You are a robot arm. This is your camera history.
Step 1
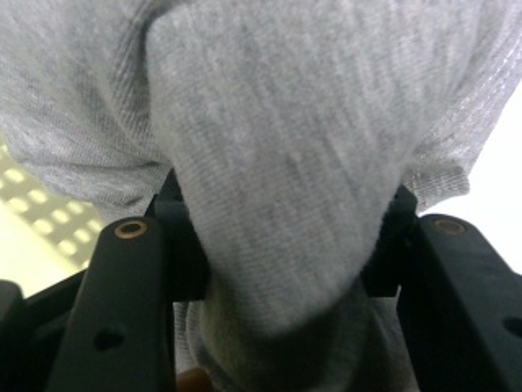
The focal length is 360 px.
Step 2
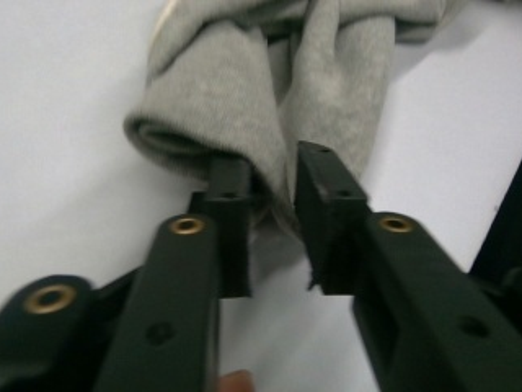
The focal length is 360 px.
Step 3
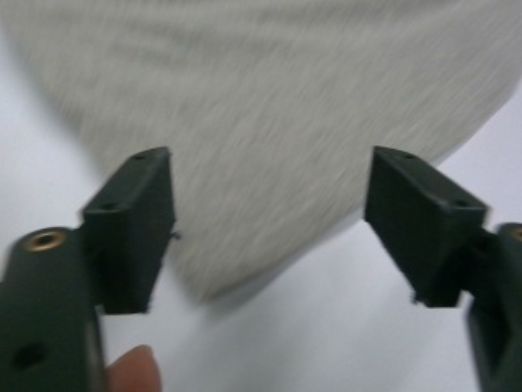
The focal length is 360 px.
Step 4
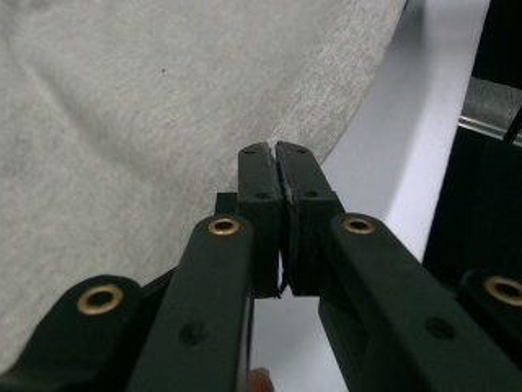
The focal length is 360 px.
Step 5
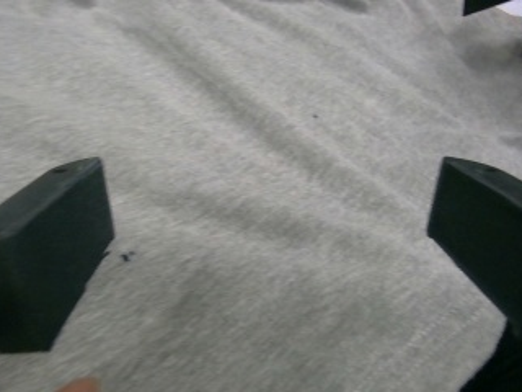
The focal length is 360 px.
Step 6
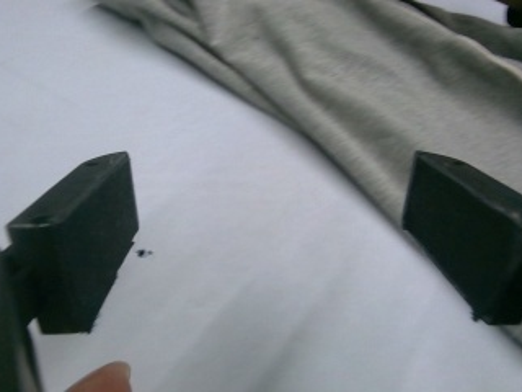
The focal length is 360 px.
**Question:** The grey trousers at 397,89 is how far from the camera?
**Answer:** 24.4 cm.

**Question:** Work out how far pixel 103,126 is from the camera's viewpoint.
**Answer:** 19.4 cm.

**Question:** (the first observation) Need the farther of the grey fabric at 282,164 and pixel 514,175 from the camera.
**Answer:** Pixel 514,175.

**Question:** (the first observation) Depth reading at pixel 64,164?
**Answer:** 10.0 cm.

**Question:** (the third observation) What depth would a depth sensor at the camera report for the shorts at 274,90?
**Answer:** 20.6 cm.

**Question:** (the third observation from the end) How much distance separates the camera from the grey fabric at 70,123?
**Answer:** 19.1 cm.

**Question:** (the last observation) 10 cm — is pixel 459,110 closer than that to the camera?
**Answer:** No.

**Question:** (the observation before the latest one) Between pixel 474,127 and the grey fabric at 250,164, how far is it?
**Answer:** 14.7 cm.

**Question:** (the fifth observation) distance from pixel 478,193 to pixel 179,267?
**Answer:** 9.8 cm.

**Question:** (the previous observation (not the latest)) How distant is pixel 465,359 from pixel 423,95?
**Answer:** 17.0 cm.

